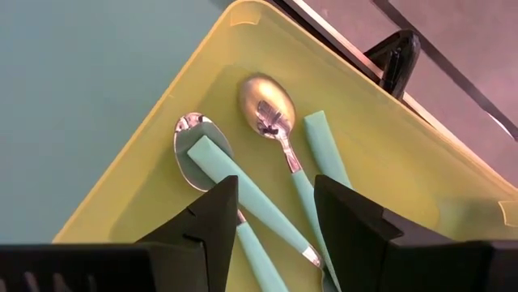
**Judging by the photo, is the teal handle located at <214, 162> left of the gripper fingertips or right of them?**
left

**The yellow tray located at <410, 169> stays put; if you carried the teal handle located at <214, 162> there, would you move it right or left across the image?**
right

